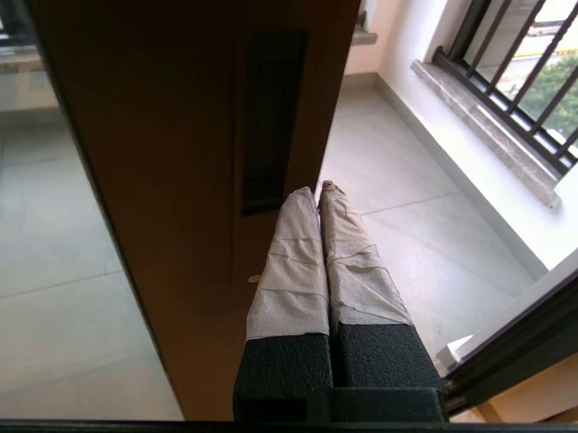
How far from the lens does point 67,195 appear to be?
1434 mm

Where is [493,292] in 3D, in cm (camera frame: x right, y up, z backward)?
(74.0, -27.8, -142.1)

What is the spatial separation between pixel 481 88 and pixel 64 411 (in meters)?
1.868

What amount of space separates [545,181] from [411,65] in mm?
826

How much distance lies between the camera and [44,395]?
1.016 m

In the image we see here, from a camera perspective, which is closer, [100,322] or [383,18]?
[100,322]

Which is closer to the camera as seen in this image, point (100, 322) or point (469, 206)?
point (100, 322)

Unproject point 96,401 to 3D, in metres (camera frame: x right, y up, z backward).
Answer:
(-0.520, -0.499, -1.025)

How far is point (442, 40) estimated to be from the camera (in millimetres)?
1755

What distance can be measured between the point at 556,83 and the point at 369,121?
0.795 metres

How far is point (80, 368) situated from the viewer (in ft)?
3.507

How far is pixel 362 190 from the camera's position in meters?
1.657

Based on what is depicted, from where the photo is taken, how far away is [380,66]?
2.124 m

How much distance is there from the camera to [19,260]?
1.245 metres

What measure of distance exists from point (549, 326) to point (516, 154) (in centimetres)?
84.1

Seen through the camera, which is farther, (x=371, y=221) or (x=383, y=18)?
(x=383, y=18)

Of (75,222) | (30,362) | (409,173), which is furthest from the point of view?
(409,173)

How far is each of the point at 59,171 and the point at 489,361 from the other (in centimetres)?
159.4

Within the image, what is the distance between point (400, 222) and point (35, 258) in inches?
52.10

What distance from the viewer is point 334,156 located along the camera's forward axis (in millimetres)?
1769

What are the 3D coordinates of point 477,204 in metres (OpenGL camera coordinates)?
(0.796, 0.050, -1.665)

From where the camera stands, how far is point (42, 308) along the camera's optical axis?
3.807 feet

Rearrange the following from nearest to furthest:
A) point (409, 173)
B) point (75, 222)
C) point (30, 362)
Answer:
point (30, 362)
point (75, 222)
point (409, 173)
